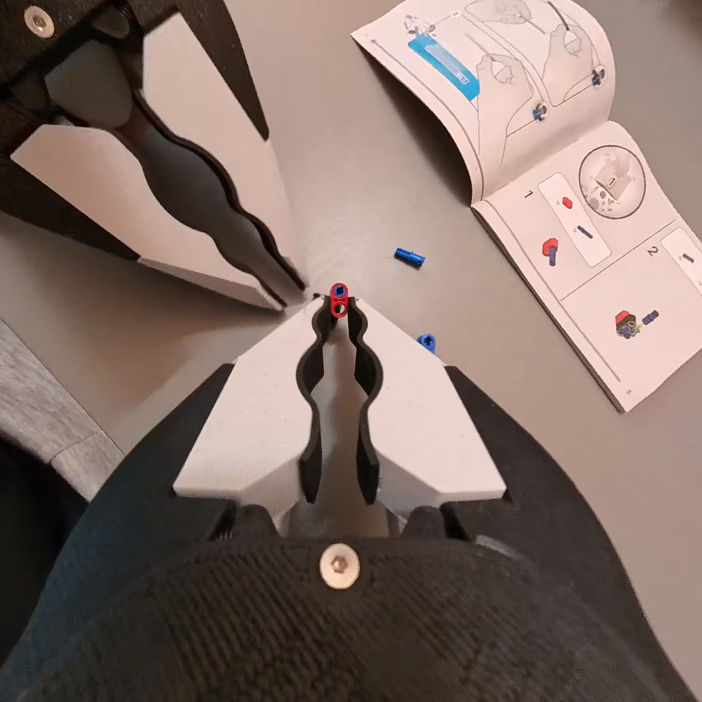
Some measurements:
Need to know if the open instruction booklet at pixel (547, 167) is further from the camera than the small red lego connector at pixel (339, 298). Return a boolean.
true

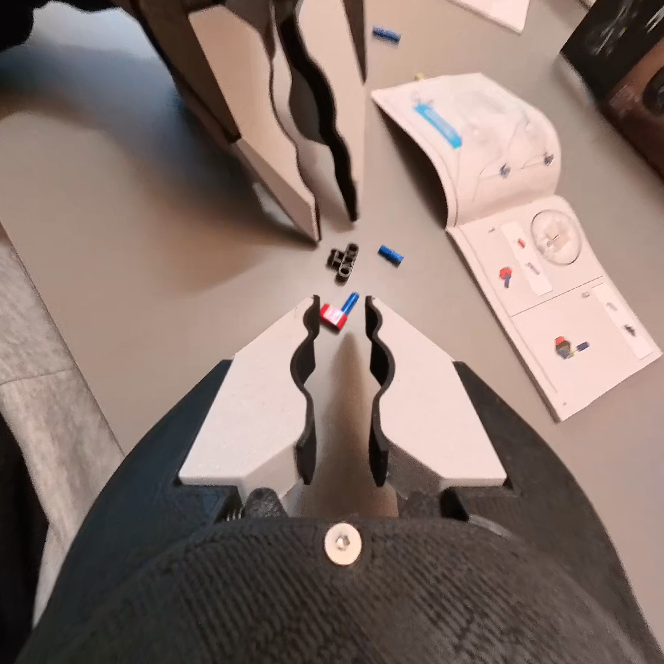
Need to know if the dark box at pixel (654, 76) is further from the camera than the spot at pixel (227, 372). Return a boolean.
true

